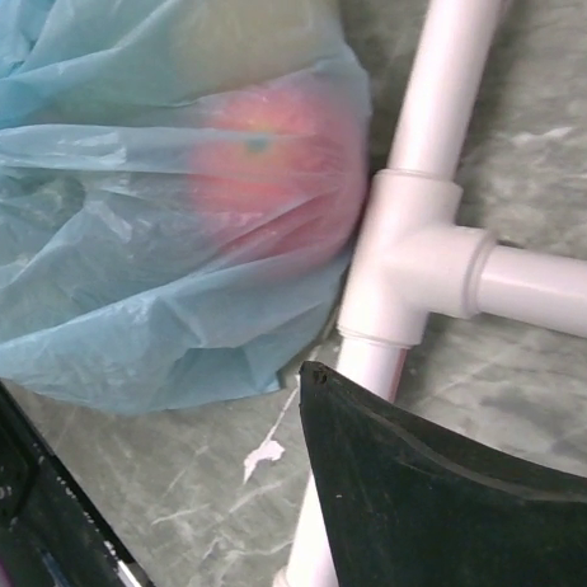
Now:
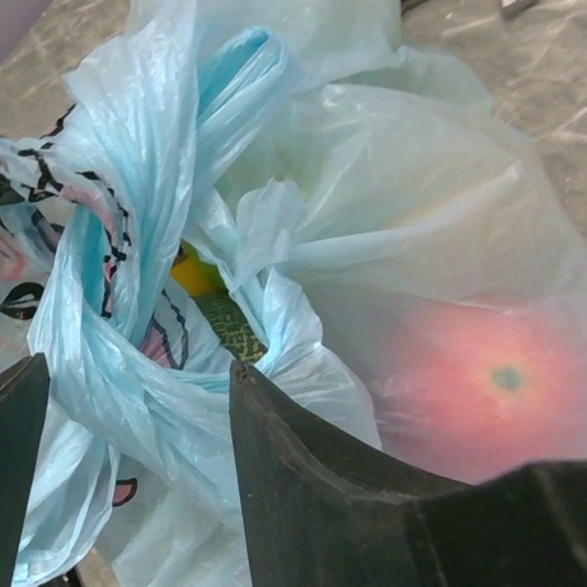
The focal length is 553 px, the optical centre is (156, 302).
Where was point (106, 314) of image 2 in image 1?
moved
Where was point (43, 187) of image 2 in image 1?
moved
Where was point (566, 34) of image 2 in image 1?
out of view
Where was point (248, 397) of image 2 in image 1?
on the gripper
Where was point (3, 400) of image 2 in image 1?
on the gripper
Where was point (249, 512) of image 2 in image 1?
on the gripper
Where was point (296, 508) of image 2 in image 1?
on the gripper
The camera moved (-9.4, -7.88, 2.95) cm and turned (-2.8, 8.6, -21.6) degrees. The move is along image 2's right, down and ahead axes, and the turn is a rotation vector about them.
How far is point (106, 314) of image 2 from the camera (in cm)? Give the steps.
Same point in image 1: it moved, so can't triangulate
Depth ~ 16.2 cm
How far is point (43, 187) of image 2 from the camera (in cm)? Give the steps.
Same point in image 1: it moved, so can't triangulate
Depth ~ 15.3 cm
